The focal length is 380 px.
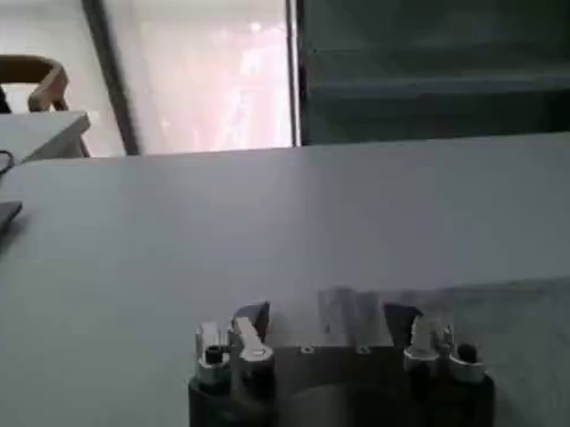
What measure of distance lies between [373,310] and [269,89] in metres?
1.390

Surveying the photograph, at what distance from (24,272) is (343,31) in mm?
1181

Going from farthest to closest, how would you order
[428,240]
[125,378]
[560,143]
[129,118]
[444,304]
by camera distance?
[129,118] → [560,143] → [428,240] → [444,304] → [125,378]

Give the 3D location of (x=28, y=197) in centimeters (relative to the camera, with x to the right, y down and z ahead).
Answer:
(-25.0, -1.5, 38.6)

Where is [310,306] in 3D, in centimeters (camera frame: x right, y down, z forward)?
(1.6, 5.8, 23.6)

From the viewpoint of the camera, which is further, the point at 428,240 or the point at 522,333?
the point at 428,240

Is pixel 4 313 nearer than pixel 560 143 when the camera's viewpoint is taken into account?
Yes

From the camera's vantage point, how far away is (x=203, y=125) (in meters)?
1.594

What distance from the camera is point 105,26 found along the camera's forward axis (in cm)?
142.0

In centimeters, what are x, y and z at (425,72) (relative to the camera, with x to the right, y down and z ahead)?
(37.4, -37.5, 100.1)

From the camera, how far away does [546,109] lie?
1.316 m

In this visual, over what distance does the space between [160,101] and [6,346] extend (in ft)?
4.814

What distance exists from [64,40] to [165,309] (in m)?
1.608

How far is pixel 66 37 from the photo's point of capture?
1.471 metres

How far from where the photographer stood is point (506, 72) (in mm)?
980

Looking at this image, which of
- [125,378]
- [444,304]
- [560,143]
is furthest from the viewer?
[560,143]

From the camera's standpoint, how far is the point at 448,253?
0.890 ft

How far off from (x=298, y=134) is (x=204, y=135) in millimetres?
808

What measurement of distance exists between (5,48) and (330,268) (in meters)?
1.767

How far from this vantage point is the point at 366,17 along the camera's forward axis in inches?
47.19

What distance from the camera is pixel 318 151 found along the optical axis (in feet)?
1.453

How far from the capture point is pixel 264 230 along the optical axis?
312 mm

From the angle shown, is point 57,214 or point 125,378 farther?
point 57,214
